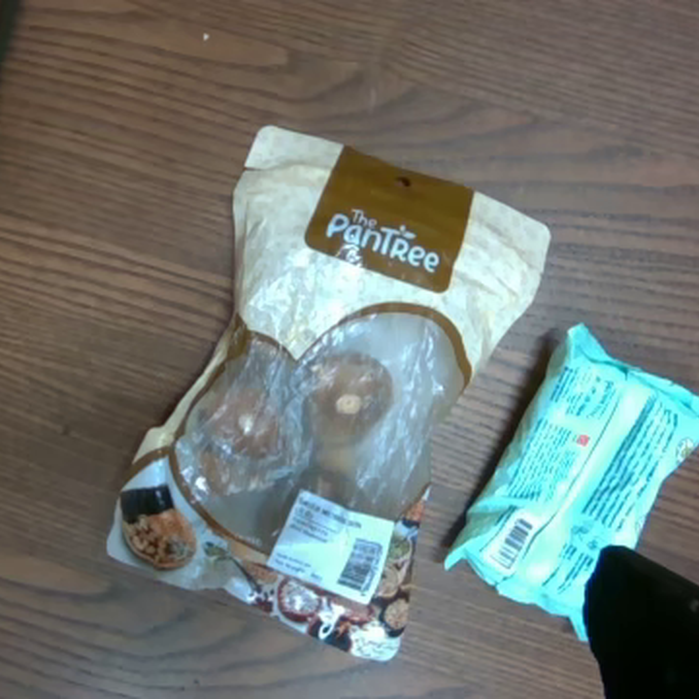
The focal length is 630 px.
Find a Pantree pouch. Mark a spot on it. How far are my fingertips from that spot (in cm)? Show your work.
Where the fingertips would meet: pixel (274, 574), depth ≈ 9.5 cm
Pantree pouch: pixel (387, 263), depth ≈ 28.4 cm
Forward = object depth − fingertip depth = 28.4 − 9.5 = 18.9 cm
Right of the fingertips ≈ 4.9 cm
Down from the fingertips ≈ -7.3 cm
Total distance = √(forward² + right² + down²) = √(18.9² + 4.9² + (-7.3)²) = 20.8 cm
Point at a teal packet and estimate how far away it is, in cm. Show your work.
Pixel: (616, 424)
Edges: (512, 598), (643, 371)
Apparent size = √((643 − 512)² + (598 − 371)²) = 262 px
Actual size ≈ 12.1 cm
Depth = focal length × actual size ÷ apparent size = 630 × 12.1 ÷ 262 = 29.1 cm
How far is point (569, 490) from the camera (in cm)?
28.7
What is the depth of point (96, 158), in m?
0.323
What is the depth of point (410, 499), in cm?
28.1
